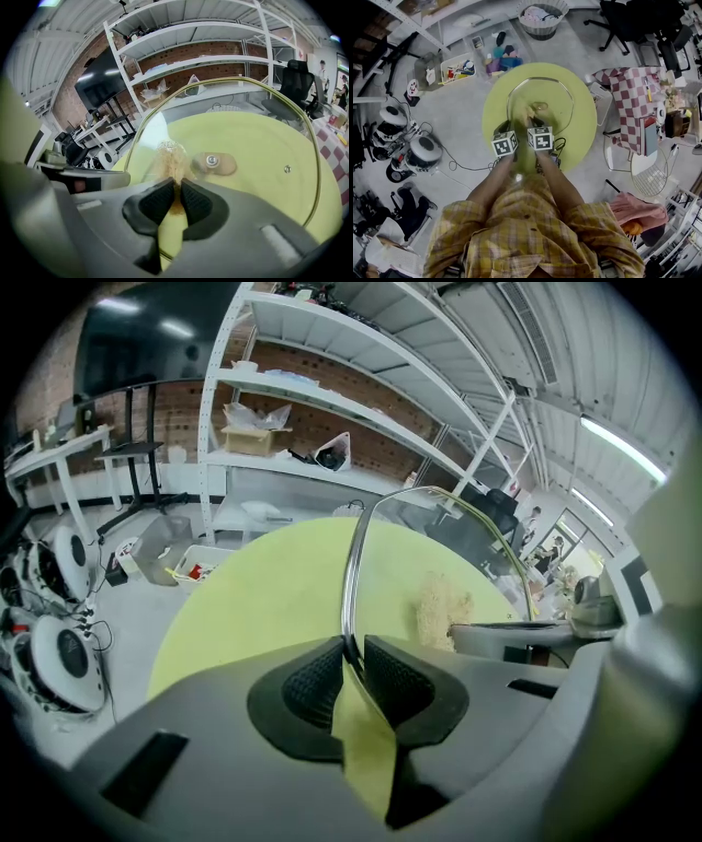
Operator: How far is the surface at column 493, row 460 from me, looking through this camera? Answer in a sentence.
Robot: By my estimate, the surface at column 493, row 460 is 159.3 centimetres from the camera.
Operator: distance between the surface at column 259, row 519 and the surface at column 440, row 450? Answer in a sentence.
Robot: A straight line from the surface at column 259, row 519 to the surface at column 440, row 450 would be 222.0 centimetres long.
Operator: Distance between the surface at column 448, row 465 and the surface at column 235, row 460 please
Answer in a sentence.
Robot: The estimated distance from the surface at column 235, row 460 to the surface at column 448, row 465 is 154.3 centimetres.
Operator: How far do you reckon the surface at column 268, row 581 is from the surface at column 238, row 570? Answer in a sentence.
Robot: The 3D distance between the surface at column 268, row 581 and the surface at column 238, row 570 comes to 3.4 centimetres.
Operator: Does the surface at column 259, row 519 appear deeper in the image than the surface at column 238, row 570?
Robot: Yes
